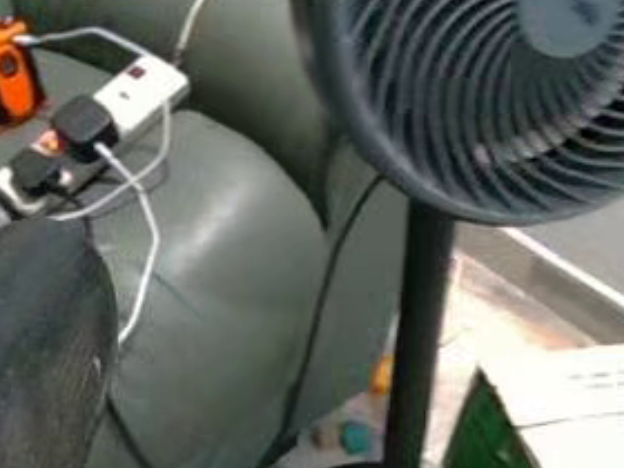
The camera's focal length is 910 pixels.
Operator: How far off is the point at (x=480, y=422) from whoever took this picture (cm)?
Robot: That's 97.0 centimeters.
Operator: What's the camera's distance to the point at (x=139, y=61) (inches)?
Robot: About 34.0 inches from the camera.
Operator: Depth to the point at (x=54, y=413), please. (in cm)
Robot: The camera is 8.1 centimeters from the point at (x=54, y=413).
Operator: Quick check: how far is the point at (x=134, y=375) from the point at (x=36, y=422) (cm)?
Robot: Looks like 61.5 centimeters.
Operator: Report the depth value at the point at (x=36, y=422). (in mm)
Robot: Close to 76 millimeters.
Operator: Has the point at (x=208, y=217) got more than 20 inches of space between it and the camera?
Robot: Yes
